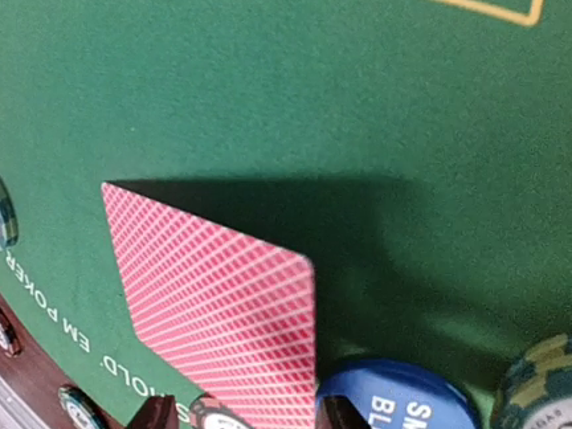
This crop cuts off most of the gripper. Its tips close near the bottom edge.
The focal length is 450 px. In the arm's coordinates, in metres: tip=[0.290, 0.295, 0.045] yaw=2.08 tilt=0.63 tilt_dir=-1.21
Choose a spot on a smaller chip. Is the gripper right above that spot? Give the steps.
Smaller chip: pixel (78, 407)
Where the gripper would land: (280, 384)
Error right in the picture ≈ -0.138 m
Error up in the picture ≈ -0.113 m
Picture right, in the arm's axes = (cos(yaw), sin(yaw)) = (cos(2.08), sin(2.08)) = (-0.487, 0.873)
Picture up, in the arm's axes = (-sin(yaw), cos(yaw)) = (-0.873, -0.487)
Move = error right × picture right + error up × picture up = -0.138 × (-0.487, 0.873) + (-0.113) × (-0.873, -0.487) = (0.166, -0.065) m
Target = tip + move = (0.290, 0.295) + (0.166, -0.065) = (0.456, 0.230) m
Distance to move = √(0.166² + (-0.065)²) = 0.178 m
Lined up (within 0.02 m)? 0.178 ≥ 0.02, so no
